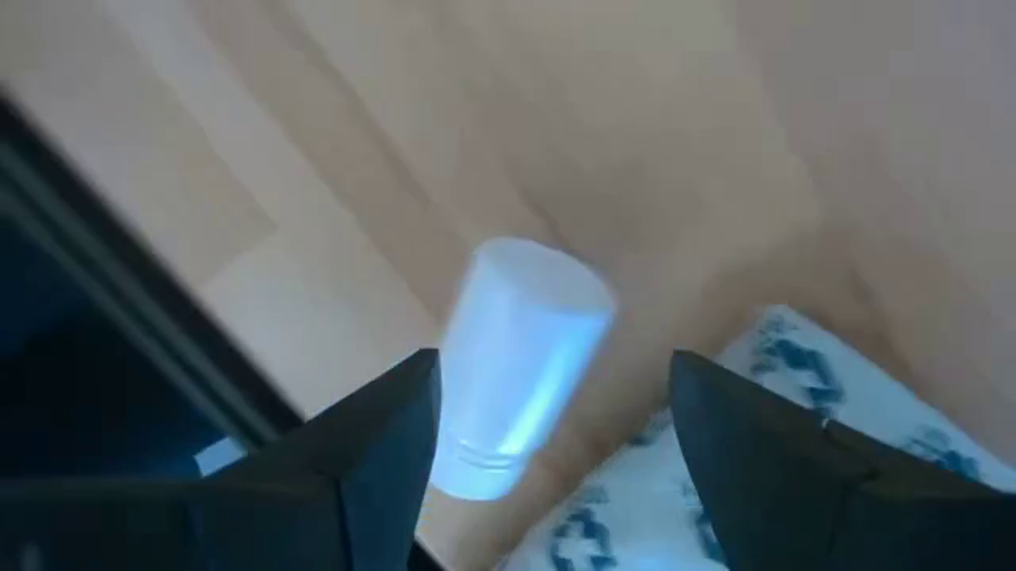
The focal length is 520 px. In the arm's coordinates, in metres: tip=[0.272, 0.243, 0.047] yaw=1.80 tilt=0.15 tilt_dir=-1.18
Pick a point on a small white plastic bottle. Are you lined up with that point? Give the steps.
Small white plastic bottle: at (516, 365)
Where the gripper would land: (561, 333)
Gap right in the picture ≈ -0.010 m
Gap up in the picture ≈ -0.009 m
Picture right, in the arm's axes = (cos(yaw), sin(yaw)) = (cos(1.80), sin(1.80)) = (-0.227, 0.974)
Picture up, in the arm's axes = (-sin(yaw), cos(yaw)) = (-0.974, -0.227)
Move = gap right × picture right + gap up × picture up = -0.010 × (-0.227, 0.974) + (-0.009) × (-0.974, -0.227) = (0.011, -0.008) m
Goal = tip + move = (0.272, 0.243) + (0.011, -0.008) = (0.283, 0.235) m
Distance to move = √(0.011² + (-0.008)²) = 0.014 m
Lined up (within 0.02 m)? 0.014 < 0.02, so yes
